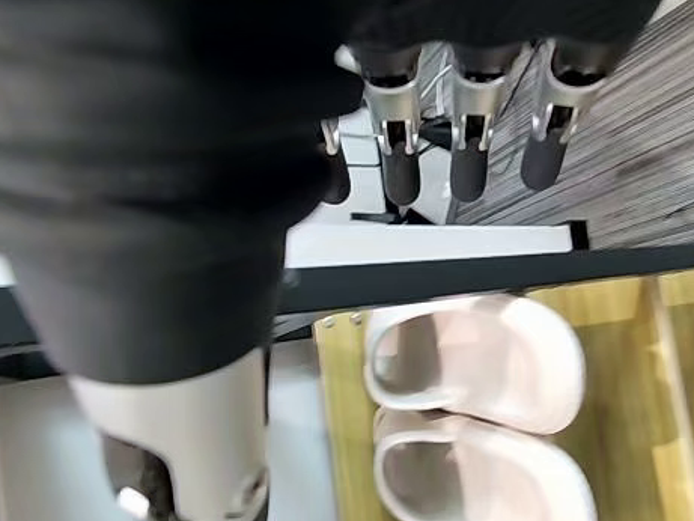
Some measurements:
The estimated distance from the surface at column 321, row 344 to the surface at column 539, row 169 is 337 mm.
The straight-line distance between the surface at column 602, row 422 and the surface at column 515, row 339 is 221 mm.
In camera coordinates, the surface at column 569, row 509 has a depth of 259 mm.
Along the camera's viewing axis, the surface at column 539, row 169 is 177 mm out.
